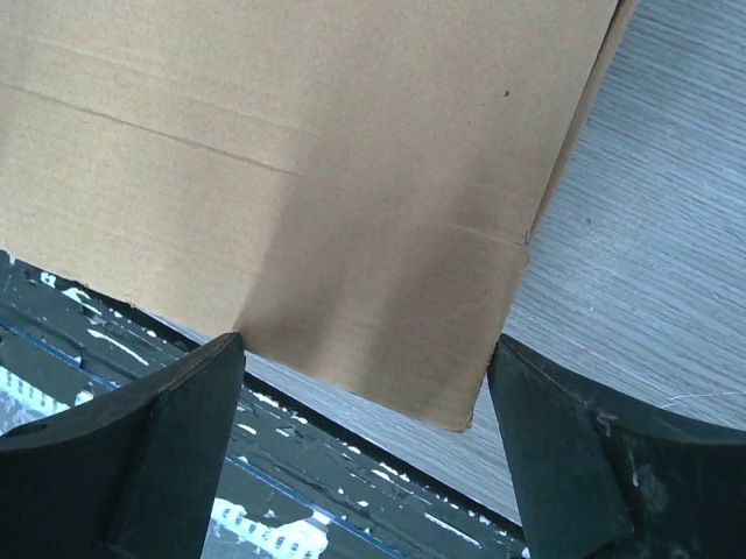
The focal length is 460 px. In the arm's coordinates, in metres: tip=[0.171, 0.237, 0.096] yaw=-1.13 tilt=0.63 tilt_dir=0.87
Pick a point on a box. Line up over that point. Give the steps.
Box: at (319, 177)
Spot straight below the gripper: (360, 339)
Offset right in the image ~ -0.010 m
Offset up in the image ~ 0.051 m
Image right, in the arm's axes = (cos(yaw), sin(yaw)) = (cos(-1.13), sin(-1.13)) = (0.427, -0.904)
Image up, in the arm's axes = (-sin(yaw), cos(yaw)) = (0.904, 0.427)
Move = offset right * image right + offset up * image up = -0.010 * (0.427, -0.904) + 0.051 * (0.904, 0.427) = (0.042, 0.031) m
Target = tip + move = (0.171, 0.237) + (0.042, 0.031) = (0.213, 0.268) m
Distance to move = sqrt(0.042**2 + 0.031**2) = 0.052 m
Lined up before the move (within 0.02 m)? 0.052 >= 0.02, so no
